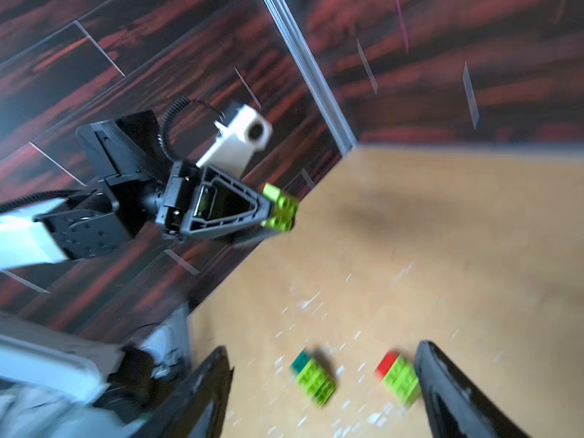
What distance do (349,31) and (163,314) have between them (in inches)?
35.75

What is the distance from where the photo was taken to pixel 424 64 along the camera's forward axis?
471 millimetres

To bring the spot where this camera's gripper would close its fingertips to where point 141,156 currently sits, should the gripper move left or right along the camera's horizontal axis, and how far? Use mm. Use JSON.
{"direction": "left", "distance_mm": 171}

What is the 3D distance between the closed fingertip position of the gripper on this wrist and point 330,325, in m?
0.351

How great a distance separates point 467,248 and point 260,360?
40.5 cm

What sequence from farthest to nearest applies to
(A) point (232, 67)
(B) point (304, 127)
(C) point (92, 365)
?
(B) point (304, 127) > (A) point (232, 67) > (C) point (92, 365)

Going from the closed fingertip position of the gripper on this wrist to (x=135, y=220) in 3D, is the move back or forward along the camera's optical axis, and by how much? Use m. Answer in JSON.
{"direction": "forward", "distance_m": 0.210}

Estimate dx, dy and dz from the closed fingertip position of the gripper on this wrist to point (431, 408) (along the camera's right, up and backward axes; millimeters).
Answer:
(38, -14, 12)

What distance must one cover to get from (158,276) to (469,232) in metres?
0.808

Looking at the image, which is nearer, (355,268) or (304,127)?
(355,268)

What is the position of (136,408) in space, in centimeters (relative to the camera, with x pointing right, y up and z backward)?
(-24.8, -28.6, -43.1)

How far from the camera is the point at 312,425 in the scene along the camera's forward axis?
333 mm

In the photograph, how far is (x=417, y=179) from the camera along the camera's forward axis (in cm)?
54.1

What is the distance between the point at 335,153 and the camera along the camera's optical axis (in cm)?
91.7

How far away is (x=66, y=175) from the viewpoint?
25.52 inches

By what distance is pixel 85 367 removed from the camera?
398 millimetres

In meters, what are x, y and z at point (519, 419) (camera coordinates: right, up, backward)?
(0.220, -0.181, -0.214)

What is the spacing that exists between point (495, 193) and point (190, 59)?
2.536 ft

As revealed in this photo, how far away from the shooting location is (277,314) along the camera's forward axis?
20.55 inches

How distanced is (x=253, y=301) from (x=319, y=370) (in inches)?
11.20

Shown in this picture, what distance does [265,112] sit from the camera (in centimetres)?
78.6

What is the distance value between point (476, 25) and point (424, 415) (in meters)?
0.528

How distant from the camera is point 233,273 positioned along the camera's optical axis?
2.488 feet

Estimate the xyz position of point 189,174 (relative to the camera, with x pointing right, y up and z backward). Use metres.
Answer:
(-0.100, 0.042, -0.258)

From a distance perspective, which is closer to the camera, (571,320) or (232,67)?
(571,320)

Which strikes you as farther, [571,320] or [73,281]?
[73,281]

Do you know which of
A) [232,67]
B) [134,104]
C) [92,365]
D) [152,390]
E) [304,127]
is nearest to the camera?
[92,365]
